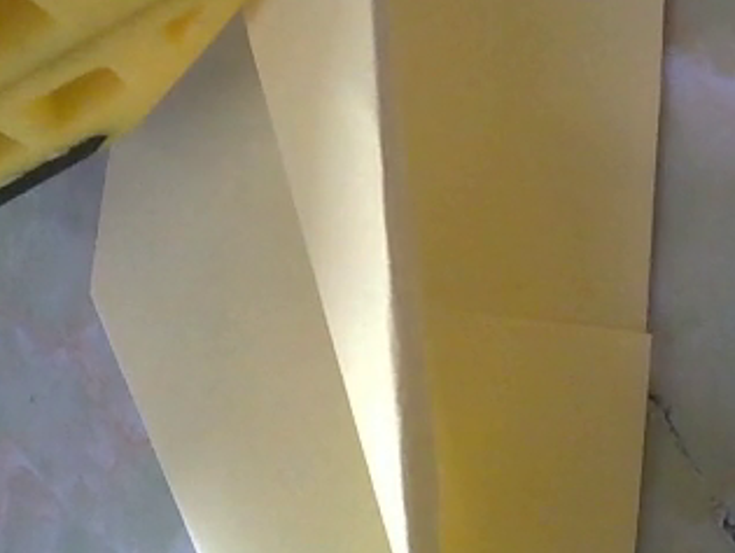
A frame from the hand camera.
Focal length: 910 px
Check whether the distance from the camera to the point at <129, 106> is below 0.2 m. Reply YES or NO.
YES
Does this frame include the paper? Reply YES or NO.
YES
